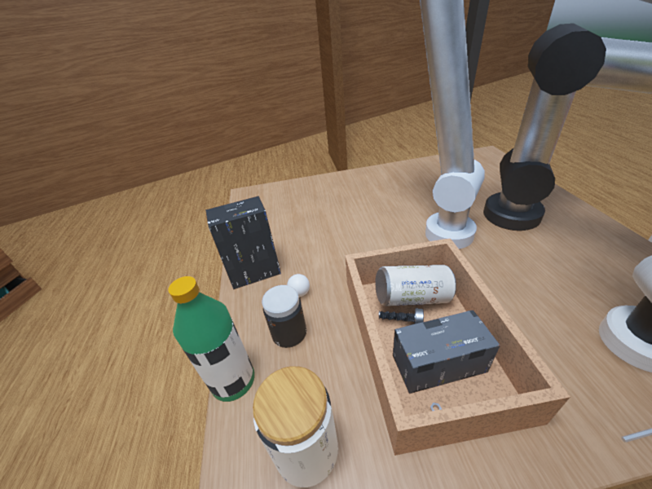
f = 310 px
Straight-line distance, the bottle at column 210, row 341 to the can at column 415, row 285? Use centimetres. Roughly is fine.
Roughly 32 centimetres.
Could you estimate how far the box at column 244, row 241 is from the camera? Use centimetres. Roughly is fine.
The box at column 244, row 241 sits about 58 centimetres away.
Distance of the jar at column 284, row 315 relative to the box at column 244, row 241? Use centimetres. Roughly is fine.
Around 18 centimetres, point to point.
